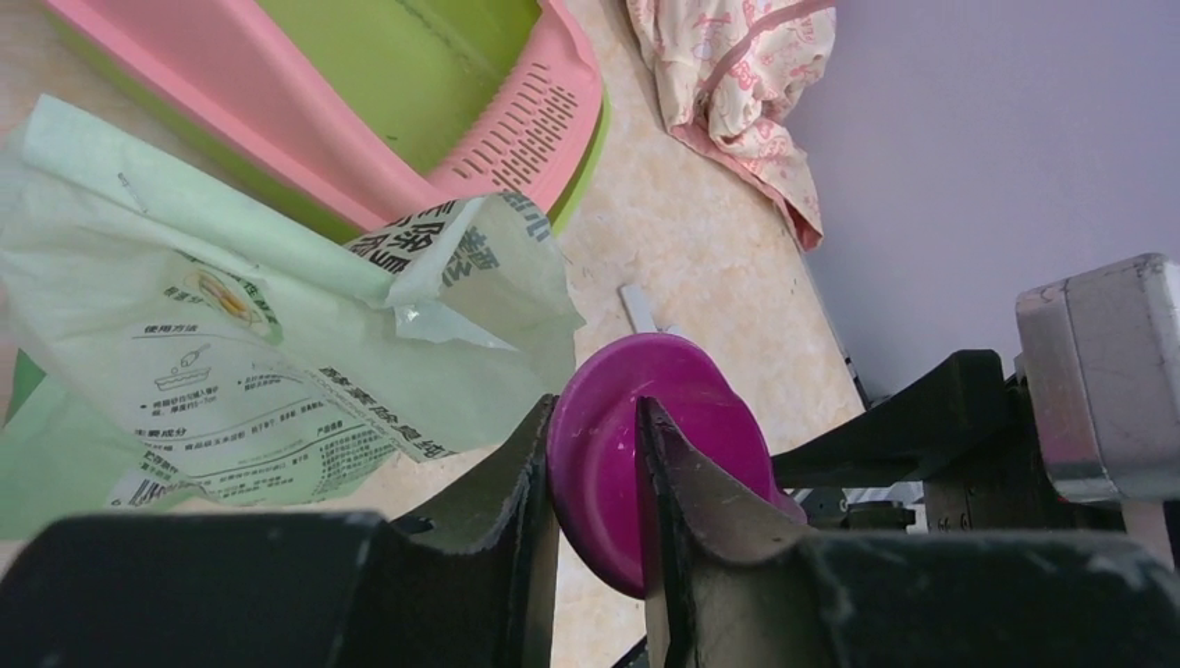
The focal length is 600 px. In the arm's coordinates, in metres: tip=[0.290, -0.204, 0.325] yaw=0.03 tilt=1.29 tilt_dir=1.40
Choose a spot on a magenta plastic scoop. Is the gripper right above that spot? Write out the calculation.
Magenta plastic scoop: at (649, 365)
Where the gripper would land: (599, 411)
Error right in the image ≈ 0.003 m
Error up in the image ≈ 0.008 m
Image right, in the arm's axes = (cos(yaw), sin(yaw)) = (cos(0.03), sin(0.03)) = (1.000, 0.030)
Image up, in the arm's axes = (-sin(yaw), cos(yaw)) = (-0.030, 1.000)
Move = error right * image right + error up * image up = 0.003 * (1.000, 0.030) + 0.008 * (-0.030, 1.000) = (0.003, 0.008) m
New position = tip + move = (0.290, -0.204) + (0.003, 0.008) = (0.293, -0.196) m
Distance to move = sqrt(0.003^2 + 0.008^2) = 0.009 m
Lined up (within 0.02 m)? 0.009 < 0.02, so yes
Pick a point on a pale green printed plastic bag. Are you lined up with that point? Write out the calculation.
Pale green printed plastic bag: at (227, 368)
Where the gripper would land: (599, 411)
Error right in the image ≈ -0.078 m
Error up in the image ≈ 0.045 m
Image right, in the arm's axes = (cos(yaw), sin(yaw)) = (cos(0.03), sin(0.03)) = (1.000, 0.030)
Image up, in the arm's axes = (-sin(yaw), cos(yaw)) = (-0.030, 1.000)
Move = error right * image right + error up * image up = -0.078 * (1.000, 0.030) + 0.045 * (-0.030, 1.000) = (-0.079, 0.043) m
New position = tip + move = (0.290, -0.204) + (-0.079, 0.043) = (0.211, -0.161) m
Distance to move = sqrt((-0.079)^2 + 0.043^2) = 0.090 m
Lined up (within 0.02 m)? 0.090 >= 0.02, so no
